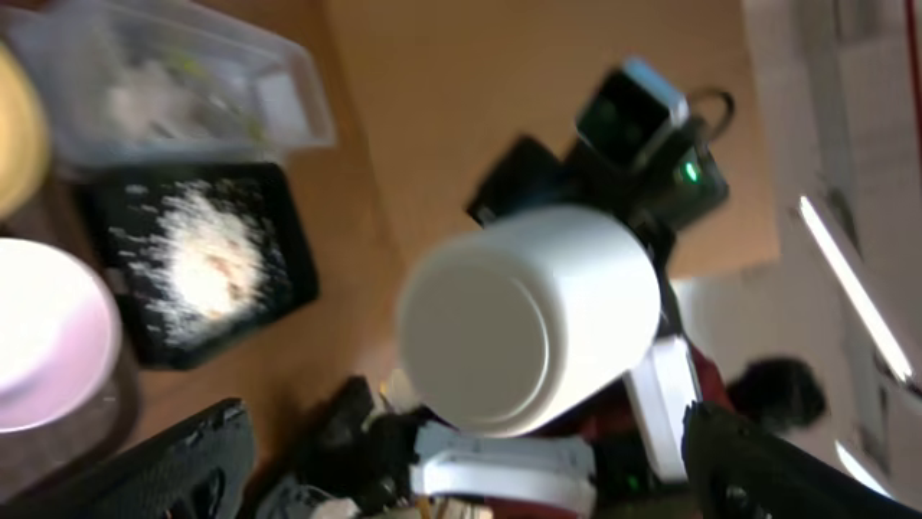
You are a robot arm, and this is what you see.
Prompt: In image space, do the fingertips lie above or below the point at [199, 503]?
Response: The fingertips appear above the point at [199, 503] in the image.

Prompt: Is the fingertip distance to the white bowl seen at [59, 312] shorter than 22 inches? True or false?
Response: True.

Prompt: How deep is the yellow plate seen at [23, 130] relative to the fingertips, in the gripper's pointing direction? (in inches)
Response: Looks like 11 inches.

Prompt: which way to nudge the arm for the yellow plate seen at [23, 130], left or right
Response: Going by the photo, left.

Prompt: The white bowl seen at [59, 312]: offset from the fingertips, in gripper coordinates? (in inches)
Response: You'd move 12 inches left, 4 inches down and 9 inches forward.

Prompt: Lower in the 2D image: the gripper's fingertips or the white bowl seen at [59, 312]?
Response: In the 2D image, the gripper's fingertips appear lower than the white bowl seen at [59, 312].

